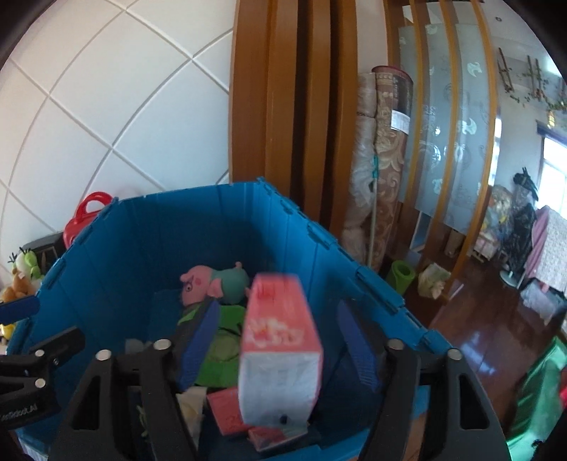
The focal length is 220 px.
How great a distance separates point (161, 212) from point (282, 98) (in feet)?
1.63

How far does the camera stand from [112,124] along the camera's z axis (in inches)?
19.55

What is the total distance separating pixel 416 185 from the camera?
0.97m

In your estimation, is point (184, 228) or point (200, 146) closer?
point (184, 228)

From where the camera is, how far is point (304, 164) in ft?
2.41

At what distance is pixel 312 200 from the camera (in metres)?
0.81

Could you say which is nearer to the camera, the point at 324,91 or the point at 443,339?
the point at 443,339

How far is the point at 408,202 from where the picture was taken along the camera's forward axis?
1020mm

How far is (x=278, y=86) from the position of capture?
56.0 cm

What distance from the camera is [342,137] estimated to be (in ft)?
2.41

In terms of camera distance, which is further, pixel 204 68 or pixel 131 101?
pixel 204 68

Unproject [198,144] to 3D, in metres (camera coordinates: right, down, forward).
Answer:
(-0.279, -0.341, 0.678)

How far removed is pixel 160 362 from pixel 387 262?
4.210 feet

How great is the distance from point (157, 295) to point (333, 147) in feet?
2.60

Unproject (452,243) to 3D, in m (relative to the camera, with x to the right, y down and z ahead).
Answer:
(2.068, 0.024, 2.001)

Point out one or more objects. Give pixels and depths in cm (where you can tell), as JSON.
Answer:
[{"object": "bin", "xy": [141, 241], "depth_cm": 50.0}, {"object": "pink tissue pack", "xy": [280, 350]}]

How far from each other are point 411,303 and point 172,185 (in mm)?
1331

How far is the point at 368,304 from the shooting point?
190mm
